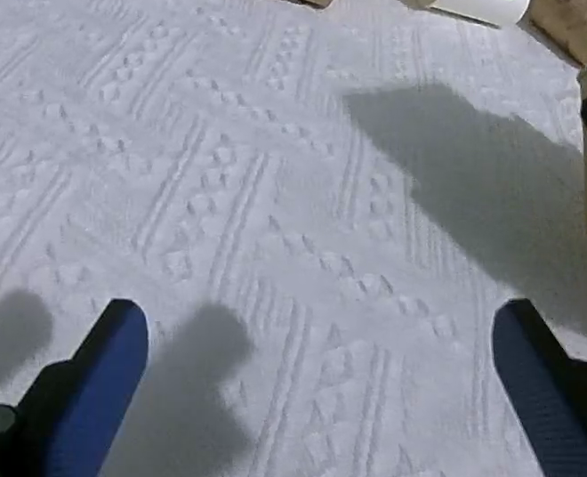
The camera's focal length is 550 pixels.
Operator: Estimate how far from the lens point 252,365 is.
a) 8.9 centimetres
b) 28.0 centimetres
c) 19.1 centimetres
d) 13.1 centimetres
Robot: c) 19.1 centimetres
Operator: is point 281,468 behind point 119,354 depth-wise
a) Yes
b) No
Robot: a) Yes
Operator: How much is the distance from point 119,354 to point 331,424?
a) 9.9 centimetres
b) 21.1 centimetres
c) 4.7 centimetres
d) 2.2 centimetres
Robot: a) 9.9 centimetres
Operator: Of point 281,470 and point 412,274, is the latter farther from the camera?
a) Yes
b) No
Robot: a) Yes
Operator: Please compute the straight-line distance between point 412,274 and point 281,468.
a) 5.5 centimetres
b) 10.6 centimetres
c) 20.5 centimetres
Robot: b) 10.6 centimetres
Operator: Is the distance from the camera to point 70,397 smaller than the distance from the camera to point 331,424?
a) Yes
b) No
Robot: a) Yes
